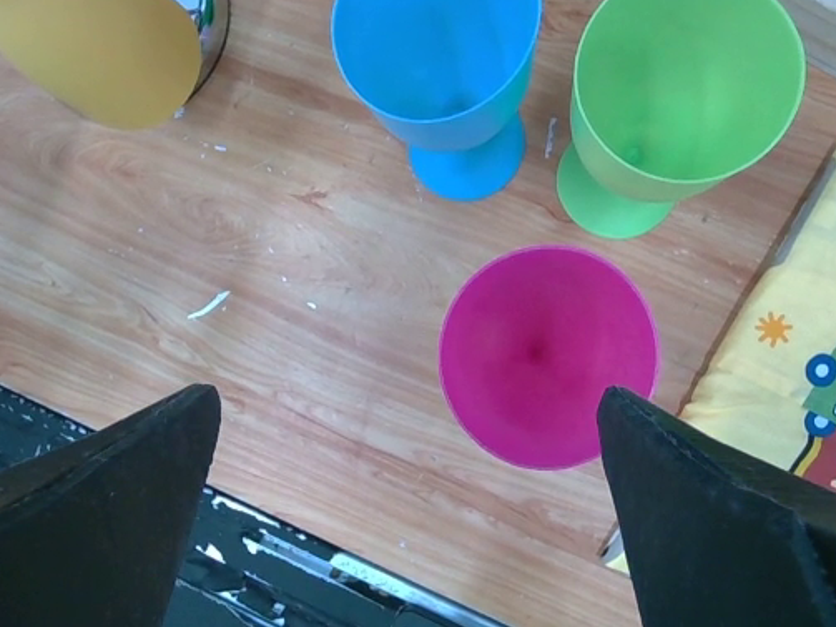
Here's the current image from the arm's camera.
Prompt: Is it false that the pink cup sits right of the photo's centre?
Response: no

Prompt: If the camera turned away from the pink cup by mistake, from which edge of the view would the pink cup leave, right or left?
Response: right

